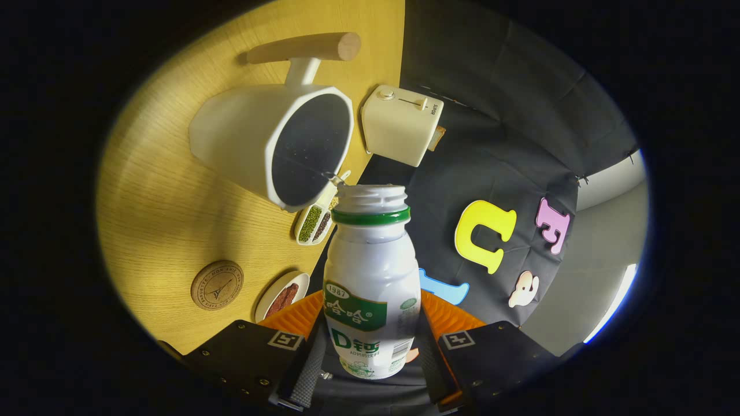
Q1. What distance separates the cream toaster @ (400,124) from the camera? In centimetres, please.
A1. 33.8

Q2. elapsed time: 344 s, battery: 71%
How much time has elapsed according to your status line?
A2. 344 s

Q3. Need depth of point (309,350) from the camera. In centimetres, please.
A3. 6.4

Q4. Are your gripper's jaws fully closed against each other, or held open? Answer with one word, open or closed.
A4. Open

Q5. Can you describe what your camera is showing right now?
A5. A white and green bottle stands between my gripper's jaws, with a white pot-like container with a wooden handle, a cream toaster, small dishes and colourful letters on wood-look and black surfaces around it.

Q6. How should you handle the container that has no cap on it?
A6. Keep it upright and grip gently.

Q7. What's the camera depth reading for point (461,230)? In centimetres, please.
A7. 78.9

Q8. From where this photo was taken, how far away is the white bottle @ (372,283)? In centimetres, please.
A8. 8.4

